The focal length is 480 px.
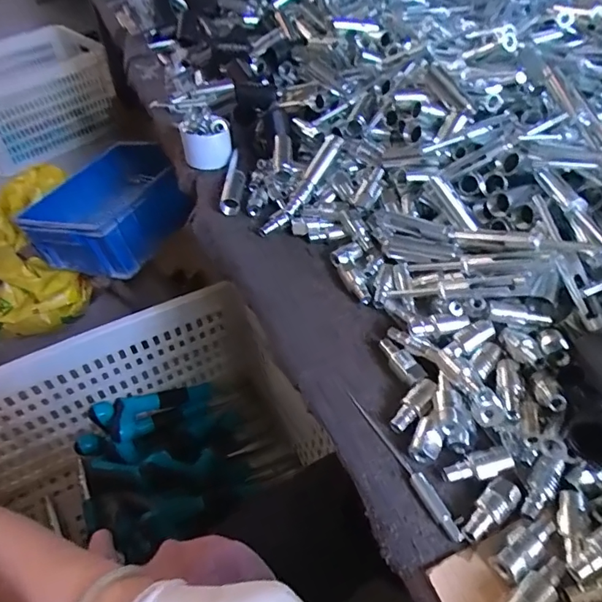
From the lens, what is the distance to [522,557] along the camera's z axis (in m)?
0.312

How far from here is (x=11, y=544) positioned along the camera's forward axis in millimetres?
315

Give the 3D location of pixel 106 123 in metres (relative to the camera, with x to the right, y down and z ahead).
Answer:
(-0.900, -0.823, 2.211)

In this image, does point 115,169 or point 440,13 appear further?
point 115,169

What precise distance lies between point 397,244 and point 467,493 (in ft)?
0.804

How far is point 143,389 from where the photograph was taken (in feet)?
3.200

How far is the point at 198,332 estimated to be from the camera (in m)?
0.943

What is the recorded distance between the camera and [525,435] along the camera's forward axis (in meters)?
0.356

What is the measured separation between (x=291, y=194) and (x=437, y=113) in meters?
0.187

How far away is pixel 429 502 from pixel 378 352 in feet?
0.453

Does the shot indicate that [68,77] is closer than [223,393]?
No

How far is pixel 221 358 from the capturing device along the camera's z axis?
3.394ft

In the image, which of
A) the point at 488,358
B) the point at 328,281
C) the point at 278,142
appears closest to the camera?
the point at 488,358

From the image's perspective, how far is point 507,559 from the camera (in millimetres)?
310

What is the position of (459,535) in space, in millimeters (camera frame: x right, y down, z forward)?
(111, 164, 333)

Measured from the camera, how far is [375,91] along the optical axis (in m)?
0.606

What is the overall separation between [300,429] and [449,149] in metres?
0.666

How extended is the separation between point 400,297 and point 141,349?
584 mm

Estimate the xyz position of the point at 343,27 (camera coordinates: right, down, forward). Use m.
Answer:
(0.065, -0.414, 0.723)

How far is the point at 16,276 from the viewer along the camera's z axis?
3.540 feet

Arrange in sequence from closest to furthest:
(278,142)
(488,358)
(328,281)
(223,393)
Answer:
1. (488,358)
2. (328,281)
3. (278,142)
4. (223,393)

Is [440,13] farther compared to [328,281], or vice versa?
[440,13]

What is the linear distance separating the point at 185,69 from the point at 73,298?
0.637 m
